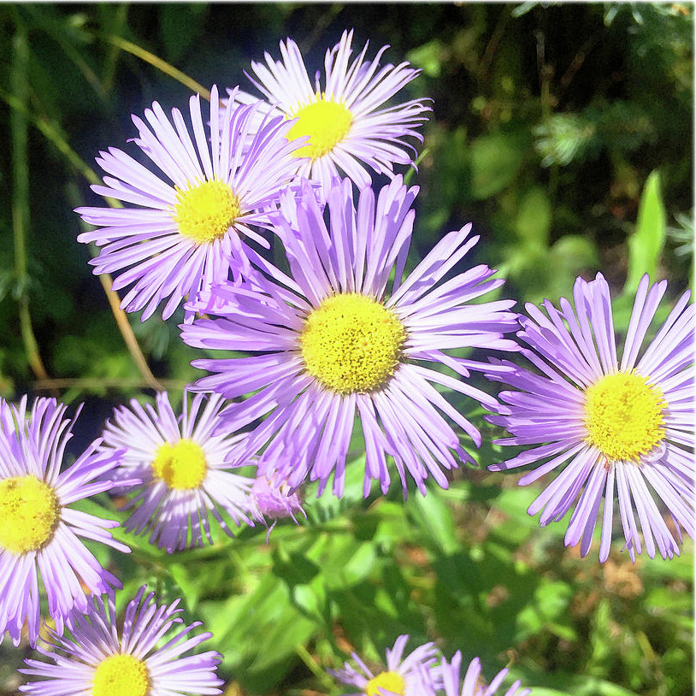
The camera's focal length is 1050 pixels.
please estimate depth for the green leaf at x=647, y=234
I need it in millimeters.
195 millimeters.
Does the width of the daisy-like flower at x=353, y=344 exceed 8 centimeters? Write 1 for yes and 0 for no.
0
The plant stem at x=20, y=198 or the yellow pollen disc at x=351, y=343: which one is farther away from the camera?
The plant stem.
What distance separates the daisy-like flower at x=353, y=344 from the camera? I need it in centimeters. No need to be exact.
14 centimeters.
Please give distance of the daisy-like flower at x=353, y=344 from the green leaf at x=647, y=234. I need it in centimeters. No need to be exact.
8 centimeters.
